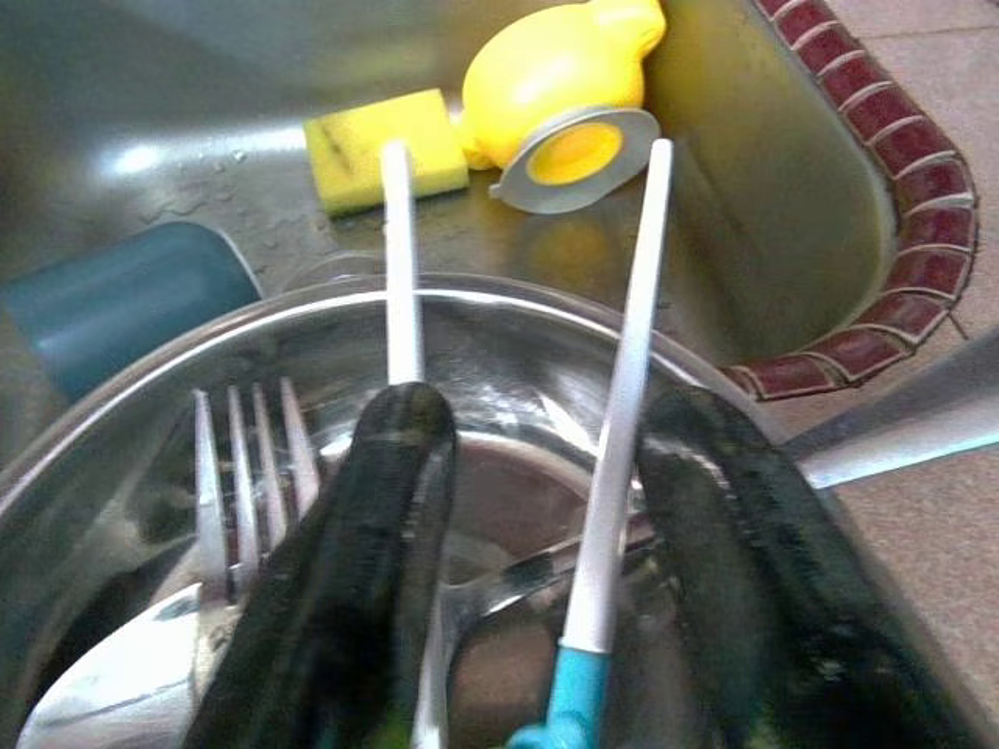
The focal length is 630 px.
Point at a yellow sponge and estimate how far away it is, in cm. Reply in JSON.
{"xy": [345, 141], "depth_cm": 39.0}
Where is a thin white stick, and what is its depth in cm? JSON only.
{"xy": [587, 632], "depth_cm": 9.7}
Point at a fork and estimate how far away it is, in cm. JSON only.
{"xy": [227, 578], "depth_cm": 11.5}
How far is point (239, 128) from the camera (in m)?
0.405
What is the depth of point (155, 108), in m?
0.385
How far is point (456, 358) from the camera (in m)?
0.139
